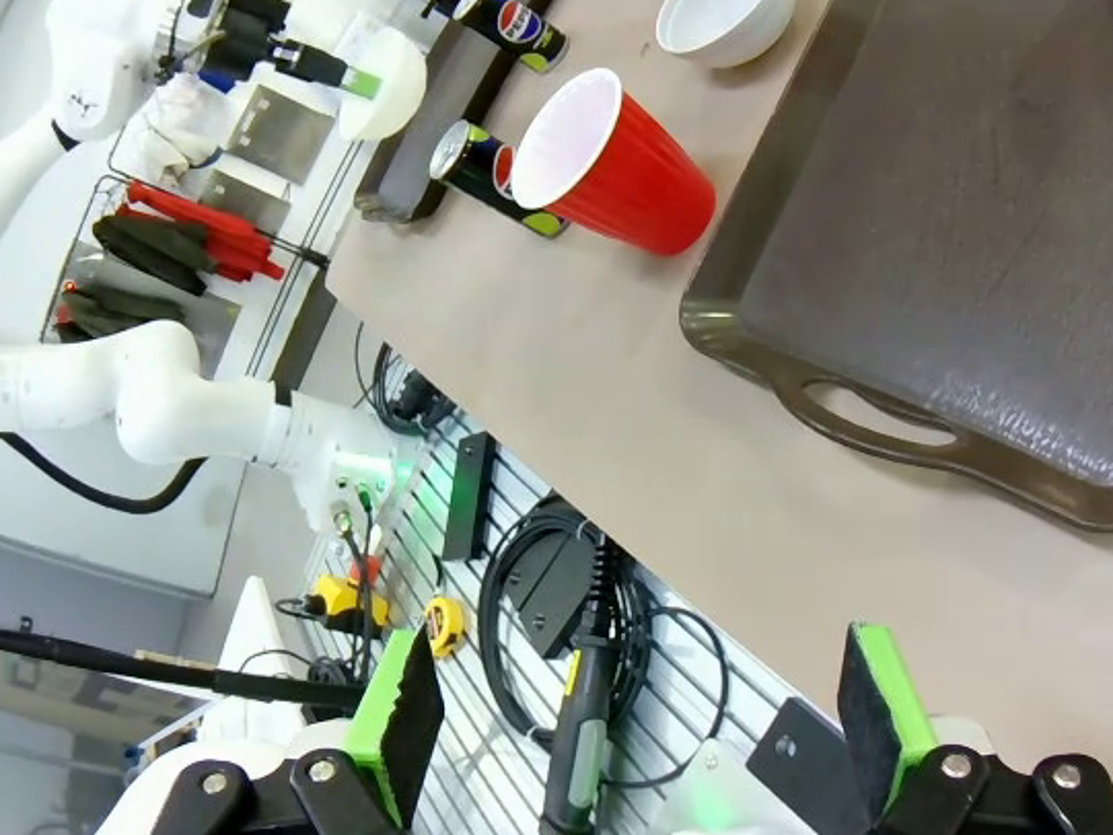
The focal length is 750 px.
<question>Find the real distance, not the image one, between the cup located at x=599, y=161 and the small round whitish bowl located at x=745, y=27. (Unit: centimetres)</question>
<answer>15.3 cm</answer>
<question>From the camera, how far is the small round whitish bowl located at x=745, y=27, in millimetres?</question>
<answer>436 mm</answer>
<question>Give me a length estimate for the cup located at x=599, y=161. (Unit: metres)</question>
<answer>0.128 m</answer>
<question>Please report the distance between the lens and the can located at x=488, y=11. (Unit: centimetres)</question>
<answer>65.4 cm</answer>
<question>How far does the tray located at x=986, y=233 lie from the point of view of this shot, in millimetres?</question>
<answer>319 mm</answer>
